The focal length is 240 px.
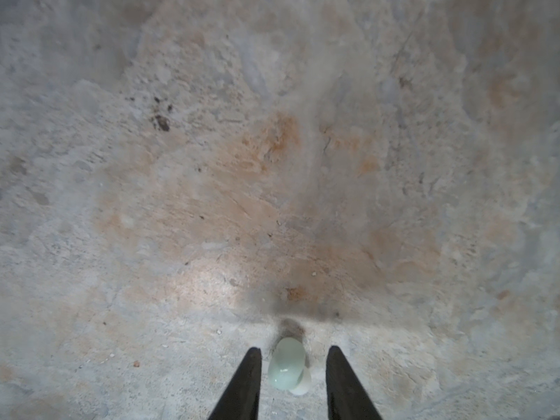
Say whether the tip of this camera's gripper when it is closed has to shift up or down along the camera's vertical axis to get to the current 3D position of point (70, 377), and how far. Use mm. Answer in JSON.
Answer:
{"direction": "down", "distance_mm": 26}

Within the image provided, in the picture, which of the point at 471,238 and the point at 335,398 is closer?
the point at 335,398

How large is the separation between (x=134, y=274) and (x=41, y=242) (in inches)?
1.60

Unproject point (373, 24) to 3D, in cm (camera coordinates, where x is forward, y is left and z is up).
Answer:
(8.2, -3.2, 5.9)

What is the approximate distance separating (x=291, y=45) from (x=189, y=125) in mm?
46

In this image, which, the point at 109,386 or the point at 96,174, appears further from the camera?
the point at 109,386

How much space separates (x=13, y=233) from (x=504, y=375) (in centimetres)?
23.8

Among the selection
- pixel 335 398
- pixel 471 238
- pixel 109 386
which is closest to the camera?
pixel 335 398

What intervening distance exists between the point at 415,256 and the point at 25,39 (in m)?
0.166

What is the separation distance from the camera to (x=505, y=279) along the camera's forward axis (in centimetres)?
9.9

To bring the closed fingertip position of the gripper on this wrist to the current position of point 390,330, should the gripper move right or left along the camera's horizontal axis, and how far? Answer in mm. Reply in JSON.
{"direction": "right", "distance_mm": 47}

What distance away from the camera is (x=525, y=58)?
8.1 centimetres

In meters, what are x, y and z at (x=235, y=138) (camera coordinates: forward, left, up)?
(0.093, 0.017, 0.025)

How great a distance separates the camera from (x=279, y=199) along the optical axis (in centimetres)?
9.7

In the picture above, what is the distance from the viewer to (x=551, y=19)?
0.257 feet

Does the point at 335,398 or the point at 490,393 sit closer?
the point at 335,398

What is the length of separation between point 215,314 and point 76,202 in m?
0.073

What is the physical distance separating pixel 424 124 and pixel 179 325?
13.3 cm

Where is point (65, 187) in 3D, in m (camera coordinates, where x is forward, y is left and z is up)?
(0.101, 0.087, 0.008)

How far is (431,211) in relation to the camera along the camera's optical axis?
0.309ft

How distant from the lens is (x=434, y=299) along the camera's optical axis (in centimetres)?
10.3

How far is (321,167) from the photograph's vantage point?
0.093m

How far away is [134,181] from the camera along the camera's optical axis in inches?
3.89

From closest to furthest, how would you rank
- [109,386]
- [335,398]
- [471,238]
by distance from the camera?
[335,398], [471,238], [109,386]

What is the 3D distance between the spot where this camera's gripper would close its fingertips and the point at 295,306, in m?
0.020

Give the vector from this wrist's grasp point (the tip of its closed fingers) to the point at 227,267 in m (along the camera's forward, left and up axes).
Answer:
(0.012, 0.029, 0.032)

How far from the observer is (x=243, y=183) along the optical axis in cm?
9.6
